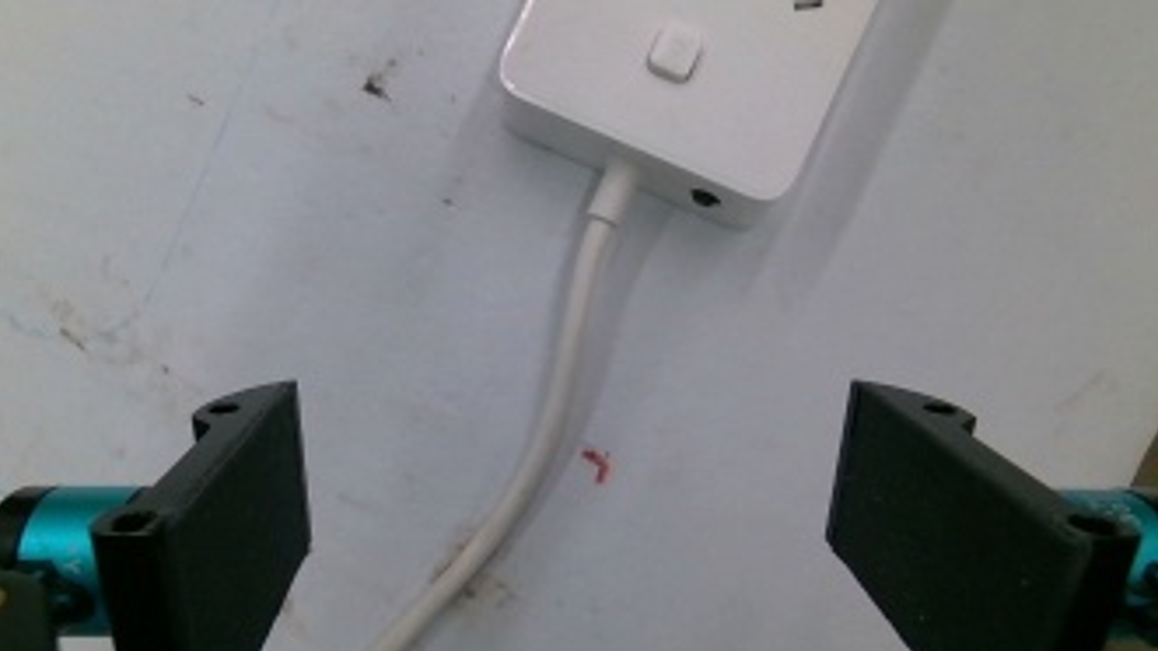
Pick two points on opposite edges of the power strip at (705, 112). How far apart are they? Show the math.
Physical size ≈ 8.5 cm
Edge pixels: (509, 112), (823, 112)
Size in the image = 823 - 509 = 314 px
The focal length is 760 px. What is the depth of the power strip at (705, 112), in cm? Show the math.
Depth = focal length × physical size / size in the image = 760 × 8.5 / 314 = 20.6 cm
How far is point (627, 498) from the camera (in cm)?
23.3
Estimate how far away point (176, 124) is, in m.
0.242
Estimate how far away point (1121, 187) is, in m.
0.222
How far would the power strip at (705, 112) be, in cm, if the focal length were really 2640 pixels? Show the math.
Depth = focal length × physical size / size in the image = 2640 × 8.5 / 314 = 71.5 cm
